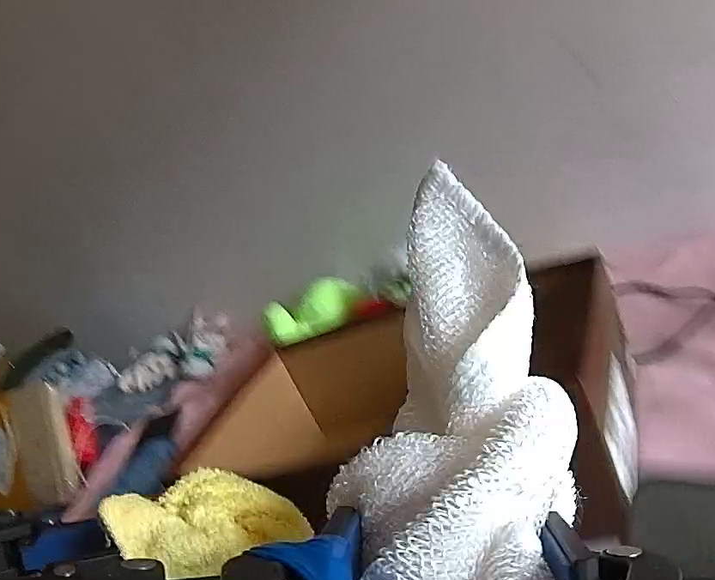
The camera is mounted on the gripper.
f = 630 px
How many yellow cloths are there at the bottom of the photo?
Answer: One
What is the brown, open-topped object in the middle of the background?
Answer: It is a cardboard box.
Give me the range from the camera to pixel (623, 432). Use m. Reply in plain English.
Answer: The camera is 0.348 m from pixel (623, 432).
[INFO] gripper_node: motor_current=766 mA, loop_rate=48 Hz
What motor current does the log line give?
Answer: The log line gives a motor current of 766 mA.
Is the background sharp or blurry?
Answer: Blurry
